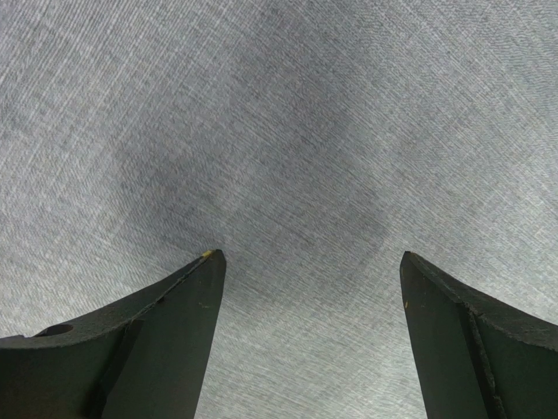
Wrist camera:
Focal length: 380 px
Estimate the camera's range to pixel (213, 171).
Pixel (213, 171) sits about 0.146 m away.
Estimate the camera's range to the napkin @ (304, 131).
The napkin @ (304, 131) sits about 0.145 m away.
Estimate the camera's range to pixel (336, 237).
Pixel (336, 237) sits about 0.163 m away.
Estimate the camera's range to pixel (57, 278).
Pixel (57, 278) sits about 0.152 m away.
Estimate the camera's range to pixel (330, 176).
Pixel (330, 176) sits about 0.153 m away.
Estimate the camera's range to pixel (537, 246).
Pixel (537, 246) sits about 0.181 m away.
